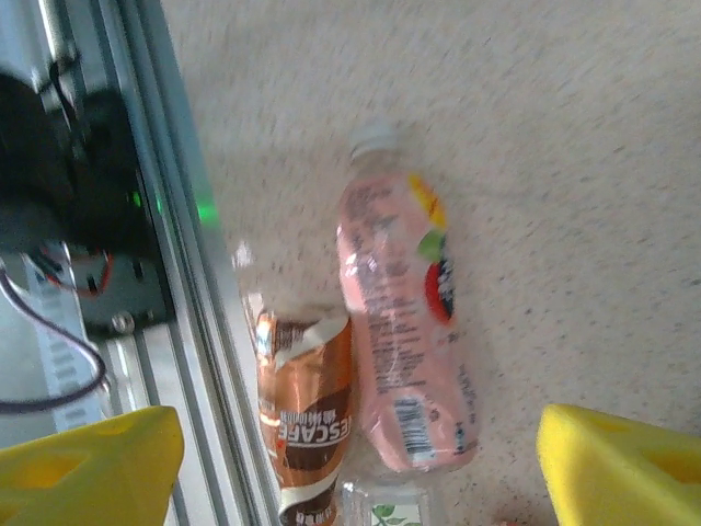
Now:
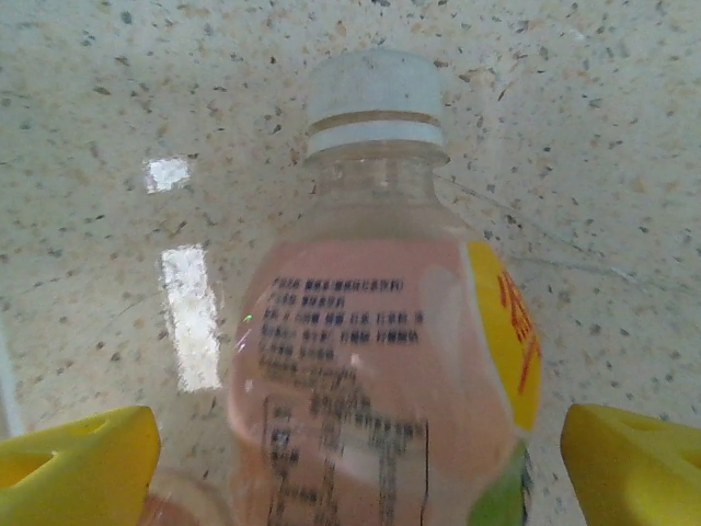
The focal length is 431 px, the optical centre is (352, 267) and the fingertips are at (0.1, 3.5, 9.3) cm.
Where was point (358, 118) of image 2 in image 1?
[366, 142]
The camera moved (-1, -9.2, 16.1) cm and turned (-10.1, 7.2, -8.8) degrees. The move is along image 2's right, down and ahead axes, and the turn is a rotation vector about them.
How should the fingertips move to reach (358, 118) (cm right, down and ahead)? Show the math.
In image 1: (366, 142)
Lens distortion: small
With the camera's turn undone = (366, 142) rotated by (10.1, -7.2, 8.8) degrees = (337, 54)
Disparity in y = 54 - 118 = -64 px
Pixels from centre = 54 - 267 = -213 px
Depth = (focal length * move down - pixels from centre * move ahead) / disparity = (431 * (-9.2) - (-213) * 16.1) / (-64) = (-3965.2 - (-3429.3)) / (-64) = -535.9 / (-64) = 8.4 cm
Right of the camera = (x - centre x) * depth / focal length = (358 - 352) * 8.4 / 431 = 0.1 cm
Down from the camera = (y - centre y) * depth / focal length = (118 - 267) * 8.4 / 431 = -2.9 cm
Offset = (right, down, depth) - fingertips = (0.1, -2.9, 8.4) - (0.1, 3.5, 9.3) = (0.0, -6.4, -0.9) cm
Is that point where the fingertips would close? no
